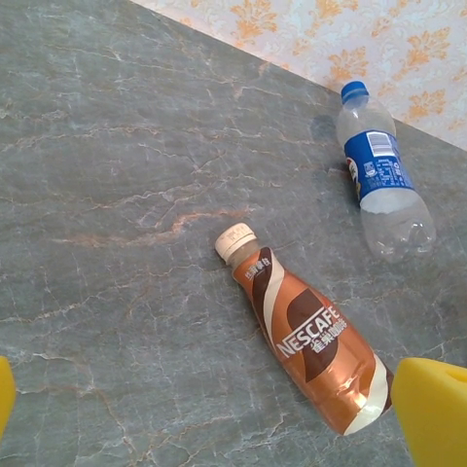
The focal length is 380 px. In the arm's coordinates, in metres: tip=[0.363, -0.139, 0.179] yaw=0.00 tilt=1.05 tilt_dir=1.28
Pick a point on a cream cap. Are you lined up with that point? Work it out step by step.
Cream cap: pixel (235, 240)
Spot straight below the gripper: (79, 423)
Gap right in the picture ≈ 0.094 m
Gap up in the picture ≈ 0.129 m
Picture right, in the arm's axes = (cos(yaw), sin(yaw)) = (cos(0.00), sin(0.00)) = (1.000, 0.000)
Picture up, in the arm's axes = (-sin(yaw), cos(yaw)) = (0.000, 1.000)
Move = gap right × picture right + gap up × picture up = 0.094 × (1.000, 0.000) + 0.129 × (0.000, 1.000) = (0.094, 0.129) m
Goal = tip + move = (0.363, -0.139) + (0.094, 0.129) = (0.457, -0.010) m
Distance to move = √(0.094² + 0.129²) = 0.160 m
Lined up (within 0.02 m)? 0.160 ≥ 0.02, so no
